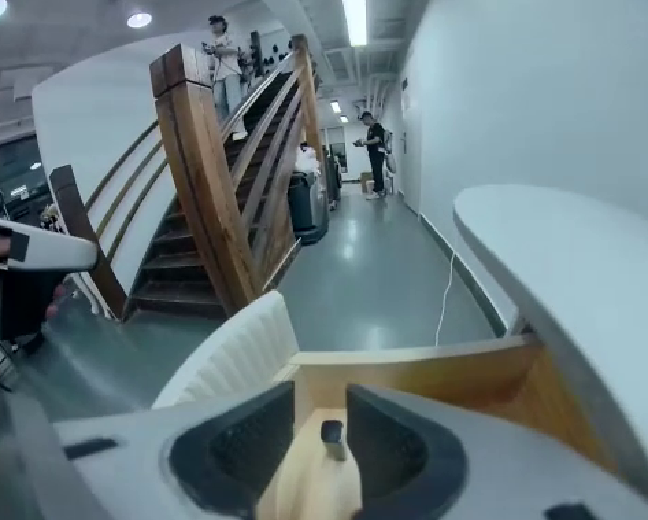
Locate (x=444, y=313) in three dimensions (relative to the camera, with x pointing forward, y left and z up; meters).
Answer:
(1.025, -0.672, -0.284)

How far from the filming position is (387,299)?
120.7 cm

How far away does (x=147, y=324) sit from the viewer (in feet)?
4.06

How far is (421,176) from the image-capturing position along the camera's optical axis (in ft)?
7.52

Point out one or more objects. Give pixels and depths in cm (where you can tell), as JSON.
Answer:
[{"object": "person", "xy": [376, 146]}, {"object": "open drawer", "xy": [441, 376], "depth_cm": 16.6}]

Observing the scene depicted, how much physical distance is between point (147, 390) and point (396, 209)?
3423 mm

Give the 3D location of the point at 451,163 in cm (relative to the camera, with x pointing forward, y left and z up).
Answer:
(142.3, -98.7, 77.0)

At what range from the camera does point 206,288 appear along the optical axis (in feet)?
4.31

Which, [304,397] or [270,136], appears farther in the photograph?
[270,136]

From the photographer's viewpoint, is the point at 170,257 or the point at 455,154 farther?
the point at 170,257

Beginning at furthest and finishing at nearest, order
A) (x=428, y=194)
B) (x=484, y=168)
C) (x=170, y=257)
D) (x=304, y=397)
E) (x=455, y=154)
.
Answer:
(x=428, y=194), (x=170, y=257), (x=455, y=154), (x=484, y=168), (x=304, y=397)

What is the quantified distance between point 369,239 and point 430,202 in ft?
2.52

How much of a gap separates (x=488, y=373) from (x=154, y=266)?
2.08 m

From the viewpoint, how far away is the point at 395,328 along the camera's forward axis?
3.234ft

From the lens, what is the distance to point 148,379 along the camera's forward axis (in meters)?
0.81

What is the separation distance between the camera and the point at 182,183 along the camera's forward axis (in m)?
0.65

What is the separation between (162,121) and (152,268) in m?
1.39

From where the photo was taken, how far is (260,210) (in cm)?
144.5
